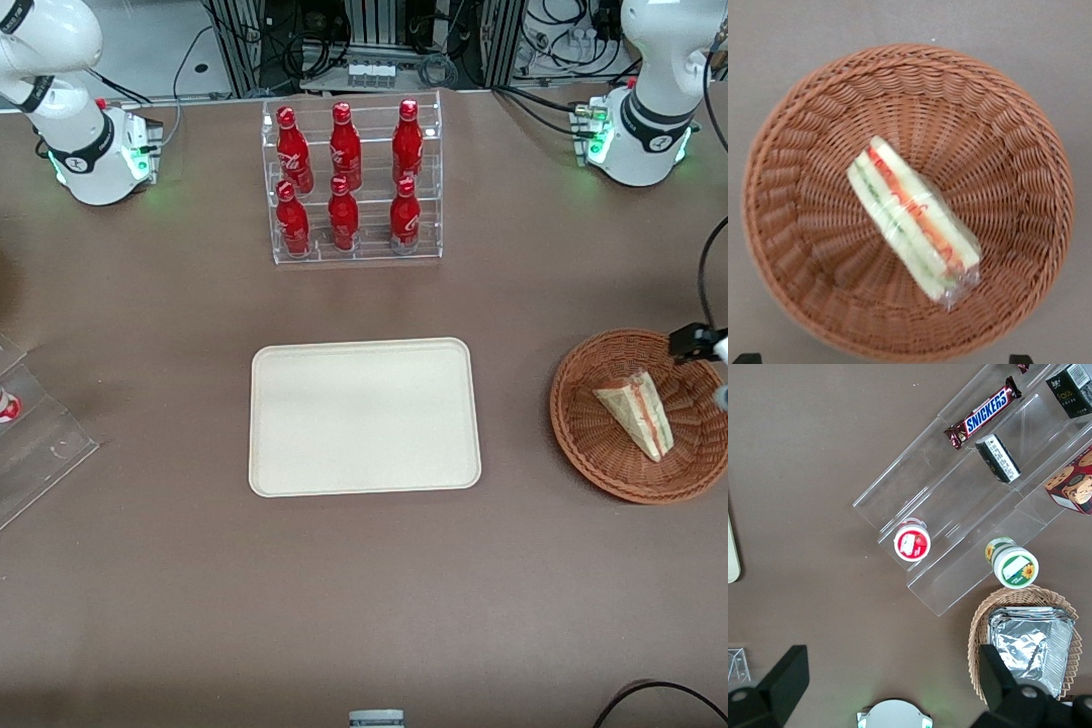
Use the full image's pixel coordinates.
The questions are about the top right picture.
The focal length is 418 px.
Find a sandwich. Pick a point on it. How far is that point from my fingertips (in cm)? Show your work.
Where the fingertips would meet: pixel (888, 360), depth ≈ 16.3 cm
Sandwich: pixel (913, 221), depth ≈ 32.6 cm
Ahead = object depth - fingertip depth = 32.6 - 16.3 = 16.3 cm
Right of the fingertips ≈ 0.7 cm
Down from the fingertips ≈ -5.6 cm
Straight-line distance = sqrt(ahead^2 + right^2 + down^2) = sqrt(16.3^2 + 0.7^2 + (-5.6)^2) = 17.2 cm
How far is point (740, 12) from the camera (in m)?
0.366
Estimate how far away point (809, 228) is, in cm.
41.2
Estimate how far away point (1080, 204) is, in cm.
41.9
